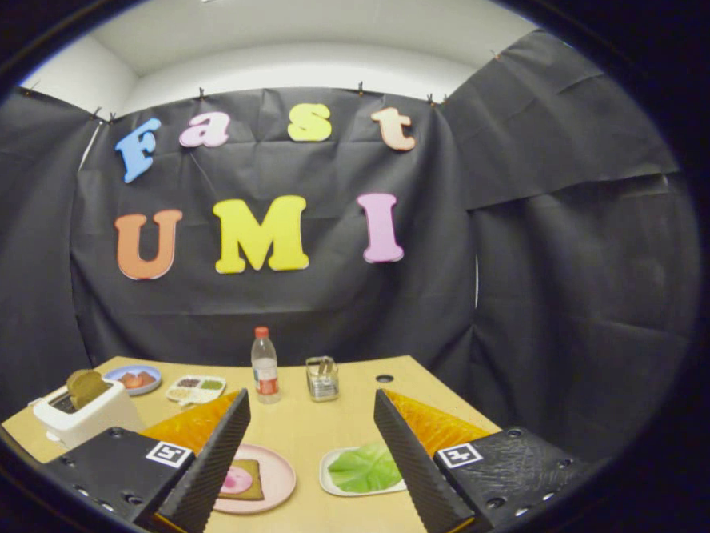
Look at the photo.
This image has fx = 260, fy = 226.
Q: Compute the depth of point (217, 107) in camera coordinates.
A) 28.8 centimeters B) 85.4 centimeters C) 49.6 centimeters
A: B
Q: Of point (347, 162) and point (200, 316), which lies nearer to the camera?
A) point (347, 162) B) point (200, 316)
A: B
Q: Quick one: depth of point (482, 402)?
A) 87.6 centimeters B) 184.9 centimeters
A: A
